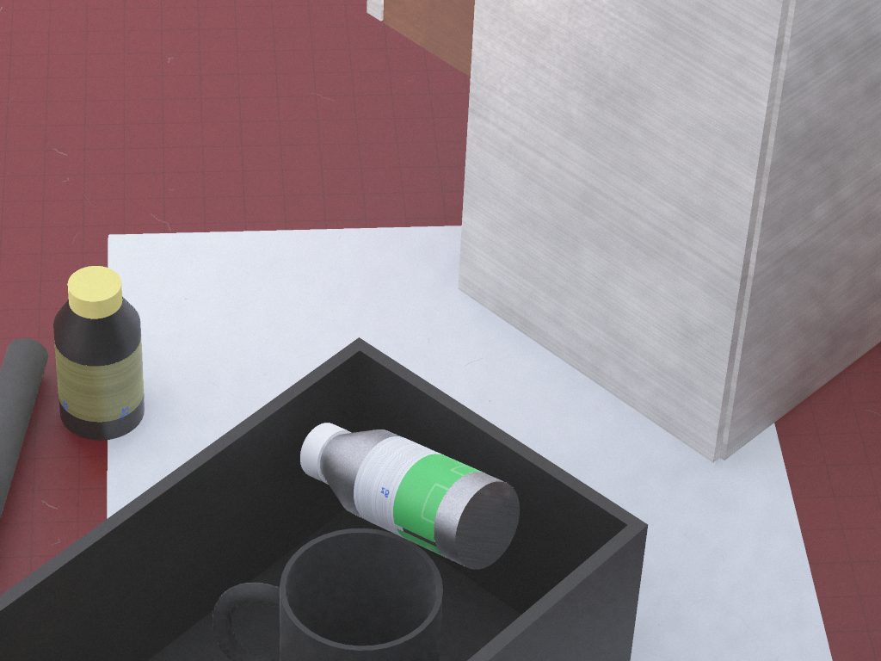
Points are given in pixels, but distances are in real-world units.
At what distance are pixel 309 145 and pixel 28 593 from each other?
1.730 ft

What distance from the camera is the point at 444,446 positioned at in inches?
58.47

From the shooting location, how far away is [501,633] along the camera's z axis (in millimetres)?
1351

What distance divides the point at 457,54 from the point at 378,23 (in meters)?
0.285

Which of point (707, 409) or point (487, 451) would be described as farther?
point (707, 409)

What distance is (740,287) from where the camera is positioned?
1.519 metres

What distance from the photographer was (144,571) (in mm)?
1434

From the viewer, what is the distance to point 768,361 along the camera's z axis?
62.49 inches

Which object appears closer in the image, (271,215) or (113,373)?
(113,373)

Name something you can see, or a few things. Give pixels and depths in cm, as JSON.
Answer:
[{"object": "bottle", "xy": [99, 357], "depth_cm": 156.1}]

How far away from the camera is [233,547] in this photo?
149.4 cm

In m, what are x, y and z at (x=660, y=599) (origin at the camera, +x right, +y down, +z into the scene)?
(0.121, 0.148, 1.532)

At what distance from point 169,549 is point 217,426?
183mm

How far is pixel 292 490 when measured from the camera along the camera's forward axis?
151.3 cm

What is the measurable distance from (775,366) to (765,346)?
0.093ft

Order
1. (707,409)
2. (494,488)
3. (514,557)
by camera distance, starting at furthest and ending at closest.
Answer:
1. (707,409)
2. (514,557)
3. (494,488)

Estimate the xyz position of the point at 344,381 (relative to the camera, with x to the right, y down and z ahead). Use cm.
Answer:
(-5.2, 2.8, 149.8)

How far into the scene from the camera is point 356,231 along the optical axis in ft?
5.737
